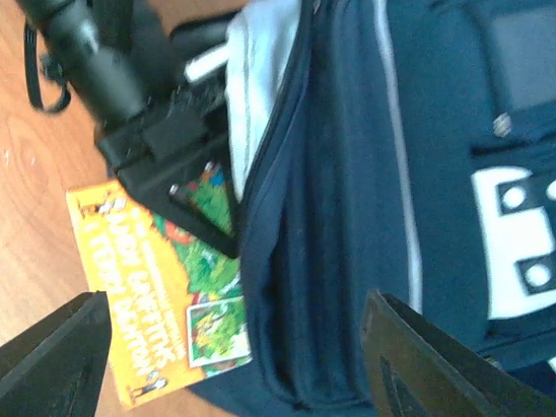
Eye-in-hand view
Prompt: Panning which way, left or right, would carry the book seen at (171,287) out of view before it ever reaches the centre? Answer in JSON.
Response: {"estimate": "right"}

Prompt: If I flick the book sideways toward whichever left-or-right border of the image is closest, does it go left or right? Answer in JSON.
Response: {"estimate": "left"}

